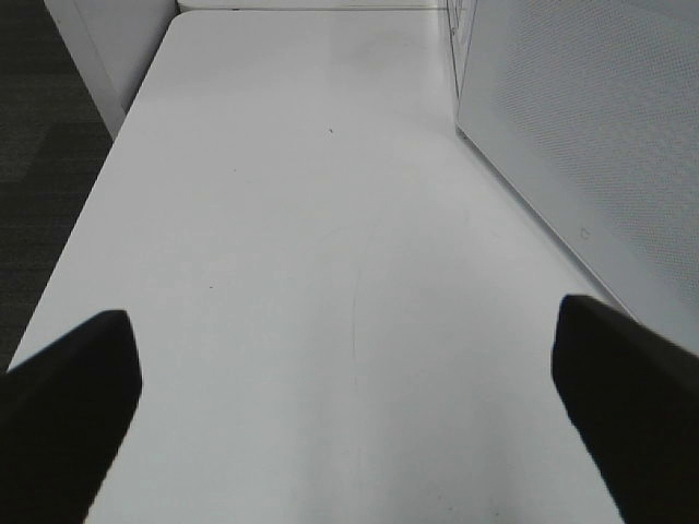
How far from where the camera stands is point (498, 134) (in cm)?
47.2

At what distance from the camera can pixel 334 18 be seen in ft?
2.255

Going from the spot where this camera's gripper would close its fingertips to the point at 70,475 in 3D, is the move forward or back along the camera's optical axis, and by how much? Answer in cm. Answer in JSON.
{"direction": "back", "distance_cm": 2.6}

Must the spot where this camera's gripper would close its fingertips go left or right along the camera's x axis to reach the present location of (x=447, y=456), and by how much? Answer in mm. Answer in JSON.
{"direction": "right", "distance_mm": 63}

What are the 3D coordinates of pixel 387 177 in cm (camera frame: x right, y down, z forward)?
(3.7, -5.7, 50.5)

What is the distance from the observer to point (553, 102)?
0.392 m

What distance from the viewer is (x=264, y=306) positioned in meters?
0.420

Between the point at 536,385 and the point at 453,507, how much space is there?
10.0cm

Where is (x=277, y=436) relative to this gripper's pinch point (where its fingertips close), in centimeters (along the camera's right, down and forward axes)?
(-4.6, 9.9, 23.6)

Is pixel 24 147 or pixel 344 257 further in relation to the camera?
pixel 24 147

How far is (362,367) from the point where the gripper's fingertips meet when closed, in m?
0.271

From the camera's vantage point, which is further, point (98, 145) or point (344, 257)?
point (98, 145)

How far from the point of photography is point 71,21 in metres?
0.515

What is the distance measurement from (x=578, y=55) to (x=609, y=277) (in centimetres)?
16.5

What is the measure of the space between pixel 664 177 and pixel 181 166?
1.328 feet

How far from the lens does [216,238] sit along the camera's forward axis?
1.529 feet

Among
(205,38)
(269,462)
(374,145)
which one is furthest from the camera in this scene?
(205,38)

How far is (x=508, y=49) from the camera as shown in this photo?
0.429 m

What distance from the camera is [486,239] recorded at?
1.489 ft

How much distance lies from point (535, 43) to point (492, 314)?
0.660ft

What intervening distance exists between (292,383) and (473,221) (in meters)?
0.208

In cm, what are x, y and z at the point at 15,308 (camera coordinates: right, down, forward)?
(-77.6, 16.5, 127.4)

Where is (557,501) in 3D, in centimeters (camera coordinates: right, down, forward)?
(12.6, 15.8, 32.7)

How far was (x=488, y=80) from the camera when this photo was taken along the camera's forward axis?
18.19 inches

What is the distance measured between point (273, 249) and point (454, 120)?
0.773 feet

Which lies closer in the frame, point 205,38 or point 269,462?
point 269,462

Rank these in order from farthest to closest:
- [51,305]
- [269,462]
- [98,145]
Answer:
[98,145] → [51,305] → [269,462]
